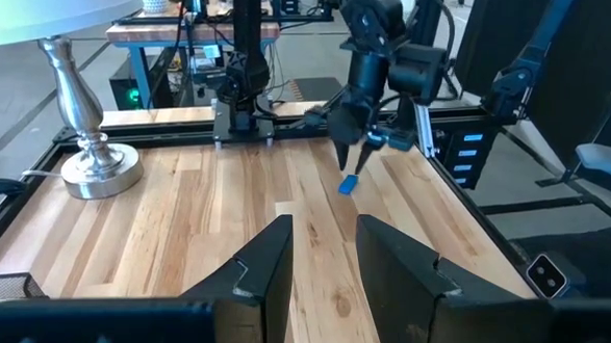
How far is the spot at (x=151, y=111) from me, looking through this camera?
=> ~81.6 centimeters
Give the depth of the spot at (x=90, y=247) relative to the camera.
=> ~47.5 centimeters
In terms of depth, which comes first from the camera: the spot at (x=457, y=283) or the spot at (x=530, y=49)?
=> The spot at (x=457, y=283)
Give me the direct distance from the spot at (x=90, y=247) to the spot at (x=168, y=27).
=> ~136.6 centimeters
